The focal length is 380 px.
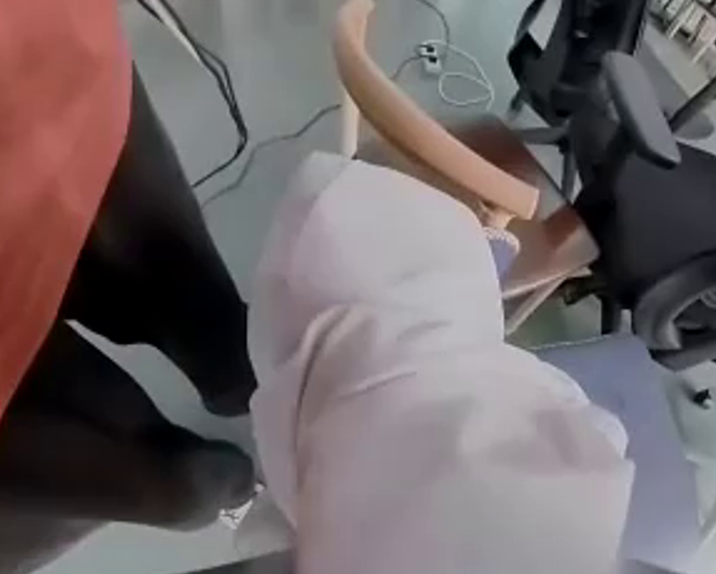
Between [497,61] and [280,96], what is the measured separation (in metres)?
1.022

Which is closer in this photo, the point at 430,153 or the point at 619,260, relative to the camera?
the point at 430,153

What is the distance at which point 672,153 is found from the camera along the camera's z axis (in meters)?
0.439

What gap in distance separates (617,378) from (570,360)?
0.287 ft

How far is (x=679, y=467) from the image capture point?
1.299 ft

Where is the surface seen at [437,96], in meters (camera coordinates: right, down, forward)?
(0.298, -0.805, 1.506)

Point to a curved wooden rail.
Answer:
(420, 133)

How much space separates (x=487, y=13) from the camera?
6.187ft

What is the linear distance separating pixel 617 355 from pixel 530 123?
48.83 inches

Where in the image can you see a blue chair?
(632, 440)

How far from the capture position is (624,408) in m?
0.456

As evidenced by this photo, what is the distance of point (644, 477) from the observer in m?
0.399

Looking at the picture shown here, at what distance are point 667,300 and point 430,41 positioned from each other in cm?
173.7

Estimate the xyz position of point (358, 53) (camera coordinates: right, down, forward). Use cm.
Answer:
(-1.0, -25.3, 39.5)

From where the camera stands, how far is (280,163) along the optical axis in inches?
51.28

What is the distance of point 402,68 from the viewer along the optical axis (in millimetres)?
1588

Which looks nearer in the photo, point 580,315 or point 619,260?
point 619,260

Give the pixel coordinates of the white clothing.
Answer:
(432,395)

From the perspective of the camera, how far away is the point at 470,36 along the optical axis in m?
1.751
